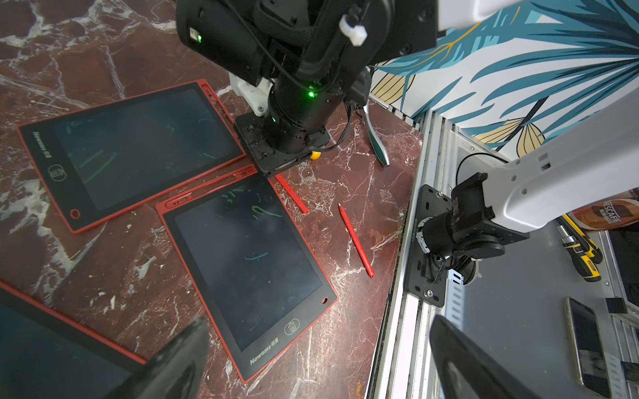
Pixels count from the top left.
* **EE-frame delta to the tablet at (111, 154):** 261 mm to the left, 7 mm up, 213 mm forward
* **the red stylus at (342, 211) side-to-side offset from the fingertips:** 40 mm to the right
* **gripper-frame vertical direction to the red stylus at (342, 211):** down
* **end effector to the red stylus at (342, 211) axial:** 254 mm
